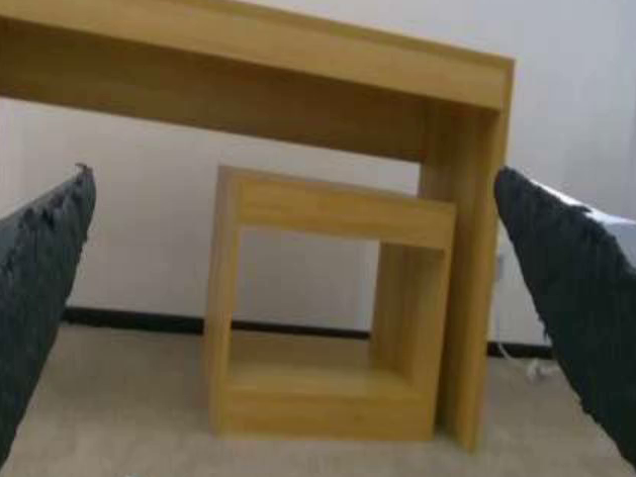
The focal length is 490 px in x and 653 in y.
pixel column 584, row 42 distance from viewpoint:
2.06 metres
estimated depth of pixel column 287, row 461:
1.10 metres
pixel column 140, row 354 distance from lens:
1.45 metres
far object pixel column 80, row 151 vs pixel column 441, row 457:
Pixel column 80, row 151
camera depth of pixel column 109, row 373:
1.31 metres
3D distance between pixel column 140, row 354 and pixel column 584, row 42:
1.94 metres
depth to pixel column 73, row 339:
1.44 metres
